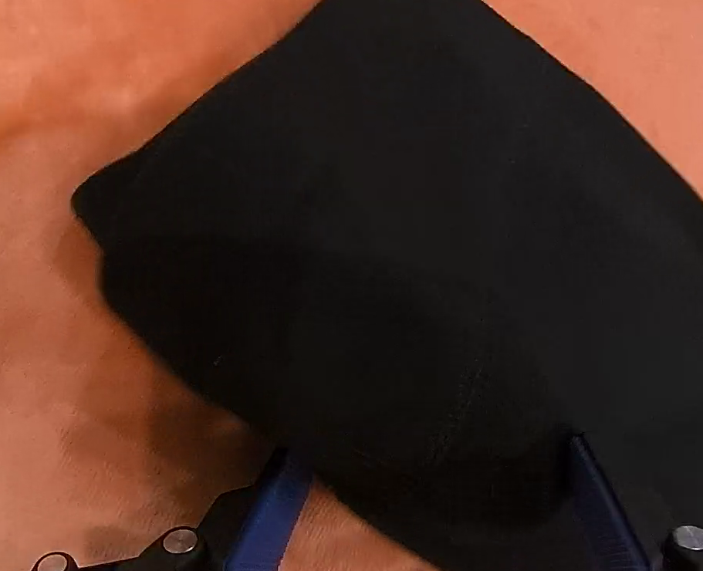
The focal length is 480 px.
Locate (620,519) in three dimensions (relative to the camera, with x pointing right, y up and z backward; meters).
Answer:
(0.050, -0.045, -0.072)

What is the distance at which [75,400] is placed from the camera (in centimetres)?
10.0

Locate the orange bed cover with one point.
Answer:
[13, 346]

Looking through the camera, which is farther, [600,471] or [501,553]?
[501,553]

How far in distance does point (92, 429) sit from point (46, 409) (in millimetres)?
13

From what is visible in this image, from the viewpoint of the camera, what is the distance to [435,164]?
0.443 feet

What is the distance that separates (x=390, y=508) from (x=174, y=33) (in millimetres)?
162

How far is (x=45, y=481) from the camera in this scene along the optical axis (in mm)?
90

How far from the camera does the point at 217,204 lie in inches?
4.25

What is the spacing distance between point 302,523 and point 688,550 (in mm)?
89

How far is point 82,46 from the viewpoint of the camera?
125 mm

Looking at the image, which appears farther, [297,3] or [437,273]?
[297,3]

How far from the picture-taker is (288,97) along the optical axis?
0.123 metres

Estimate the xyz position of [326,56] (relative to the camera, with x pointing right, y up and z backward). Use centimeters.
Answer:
(-1.0, 6.8, -13.2)

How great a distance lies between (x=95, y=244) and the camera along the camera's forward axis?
0.112 metres

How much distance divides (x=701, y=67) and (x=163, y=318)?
0.506 meters

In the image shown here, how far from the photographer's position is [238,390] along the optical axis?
0.345ft

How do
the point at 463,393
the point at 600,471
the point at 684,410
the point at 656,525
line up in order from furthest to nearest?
the point at 684,410 → the point at 463,393 → the point at 600,471 → the point at 656,525
